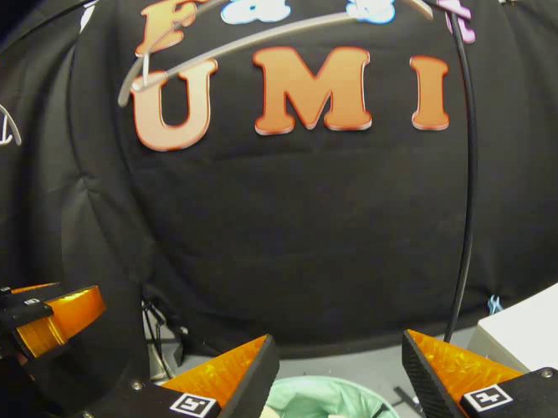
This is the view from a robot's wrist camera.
Please tell me the depth of point x=535, y=126 as seen from the camera.
A) 35.1 cm
B) 162.6 cm
C) 75.6 cm
D) 16.3 cm
C) 75.6 cm
How far is point x=141, y=153 from point x=535, y=126?
A) 327.6 cm
B) 644.9 cm
C) 166.4 cm
D) 84.5 cm
C) 166.4 cm
Compared with point x=340, y=315, is point x=141, y=153 farther from the camera?
A) Yes
B) No
B) No
Distance from camera to point x=216, y=395: does it exceed 5 cm?
A) Yes
B) No
A) Yes
Camera-to-point x=349, y=59 range?
A) 51.1 cm
B) 73.0 cm
B) 73.0 cm
How far off is point x=405, y=206 from whoever took this picture?
A) 41.8 cm
B) 59.1 cm
C) 83.7 cm
D) 118.5 cm
C) 83.7 cm
